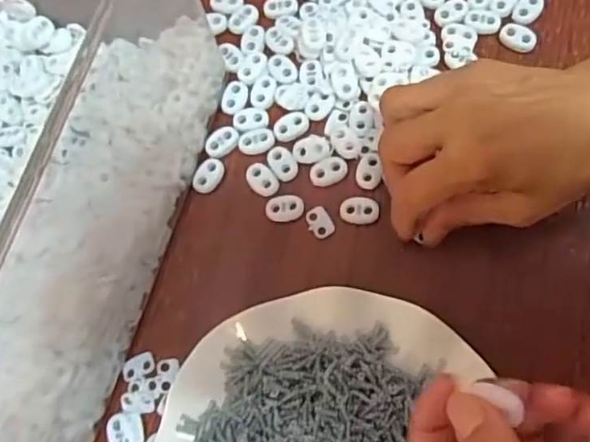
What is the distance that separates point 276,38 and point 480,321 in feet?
0.717

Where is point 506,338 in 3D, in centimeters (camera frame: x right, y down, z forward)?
(11.7, 6.5, 31.8)

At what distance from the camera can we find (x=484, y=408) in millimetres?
214

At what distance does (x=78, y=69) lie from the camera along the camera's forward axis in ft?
0.774

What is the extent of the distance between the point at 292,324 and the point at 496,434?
0.450 feet

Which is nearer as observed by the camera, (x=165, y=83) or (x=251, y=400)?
(x=251, y=400)

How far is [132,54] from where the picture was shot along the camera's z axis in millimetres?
391

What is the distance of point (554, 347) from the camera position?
0.310 m

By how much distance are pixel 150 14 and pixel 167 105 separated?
0.064 metres

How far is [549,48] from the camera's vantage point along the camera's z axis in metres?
0.351

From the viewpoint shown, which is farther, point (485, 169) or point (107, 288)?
point (107, 288)

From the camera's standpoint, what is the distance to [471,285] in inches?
13.05

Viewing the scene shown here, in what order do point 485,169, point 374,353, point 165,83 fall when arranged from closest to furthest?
point 485,169 < point 374,353 < point 165,83

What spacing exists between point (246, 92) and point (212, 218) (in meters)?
0.083

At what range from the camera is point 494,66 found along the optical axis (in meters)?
0.285

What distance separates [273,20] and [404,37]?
9.1 centimetres

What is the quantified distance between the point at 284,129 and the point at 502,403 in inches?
8.42

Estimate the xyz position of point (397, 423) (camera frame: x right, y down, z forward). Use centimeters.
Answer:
(5.2, 10.3, 29.8)

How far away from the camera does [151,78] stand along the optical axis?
15.08 inches

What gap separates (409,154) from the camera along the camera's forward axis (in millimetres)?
298

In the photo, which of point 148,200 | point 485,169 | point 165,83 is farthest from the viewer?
point 165,83

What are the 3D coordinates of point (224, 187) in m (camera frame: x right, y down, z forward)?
(-0.043, -0.021, 0.375)
